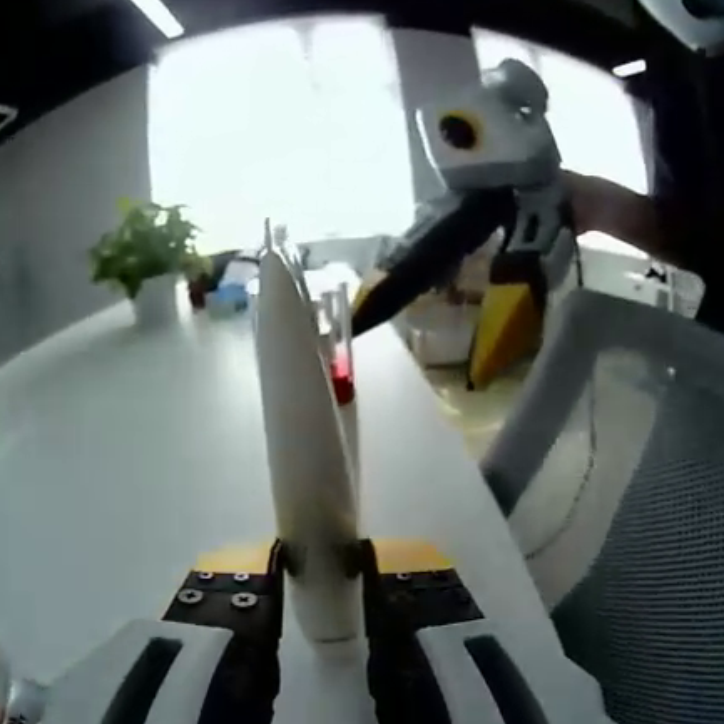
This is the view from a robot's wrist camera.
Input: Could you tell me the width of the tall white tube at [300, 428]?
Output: 2.0 centimetres
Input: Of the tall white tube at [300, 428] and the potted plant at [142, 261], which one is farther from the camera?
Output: the potted plant
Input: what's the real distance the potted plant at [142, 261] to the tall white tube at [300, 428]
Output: 92.4 centimetres
